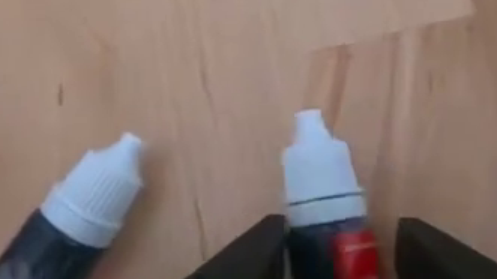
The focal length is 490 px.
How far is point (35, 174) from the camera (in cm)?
12.3
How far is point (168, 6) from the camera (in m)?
0.125
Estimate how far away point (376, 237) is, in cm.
11.0
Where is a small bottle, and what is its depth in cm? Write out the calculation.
Pixel: (41, 272)
Edges: (39, 209), (100, 253)
Apparent size = √((100 − 39)² + (253 − 209)²) = 75 px
True size ≈ 1.6 cm
Distance from the camera = focal length × true size ÷ apparent size = 490 × 1.6 ÷ 75 = 10.5 cm
